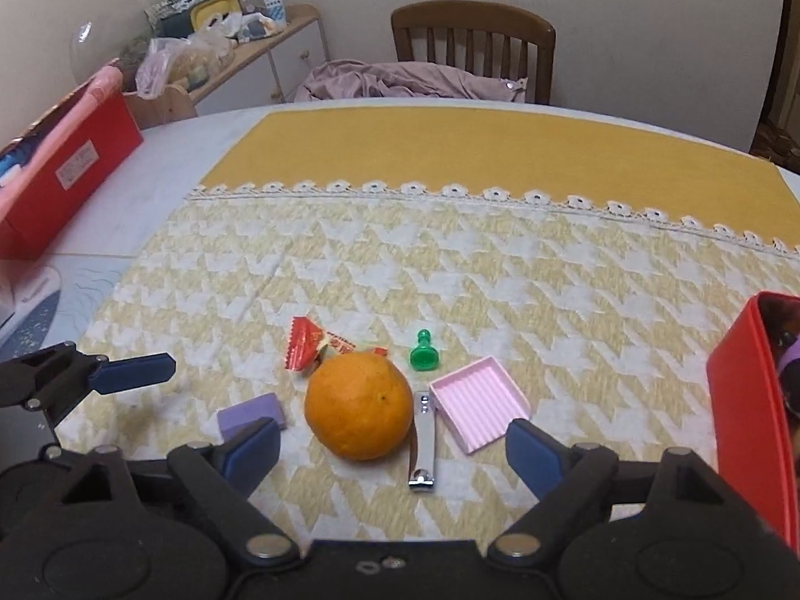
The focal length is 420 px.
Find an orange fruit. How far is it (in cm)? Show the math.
Location: (358, 405)
Edge pixels: (304, 406), (412, 406)
Size in the image = 412 - 304 = 108 px
True size ≈ 5.1 cm
Distance = focal length · true size / size in the image = 420 · 5.1 / 108 = 19.8 cm
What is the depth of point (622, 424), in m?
0.205
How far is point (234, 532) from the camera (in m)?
0.058
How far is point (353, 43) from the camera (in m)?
0.980
